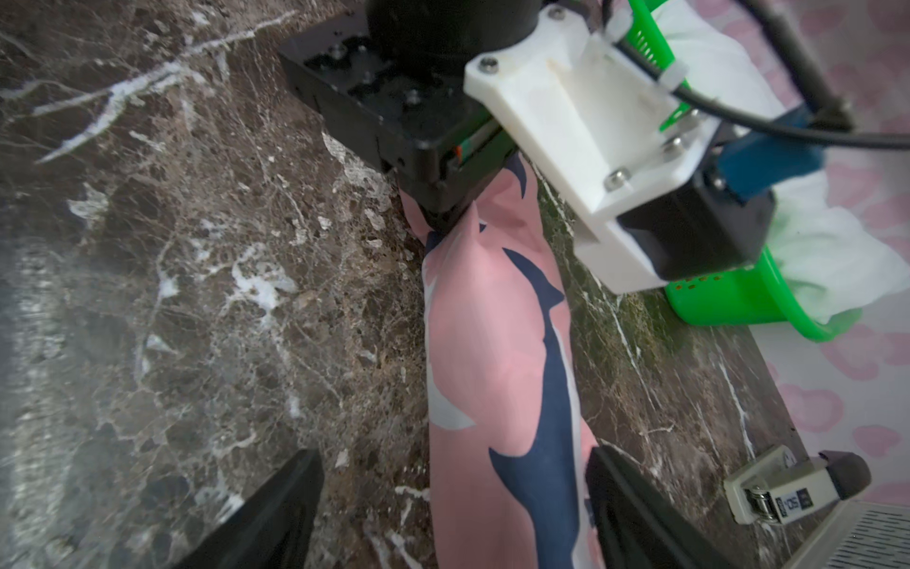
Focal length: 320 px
- lateral gap to the green basket at 747,295: Right by 25 cm.
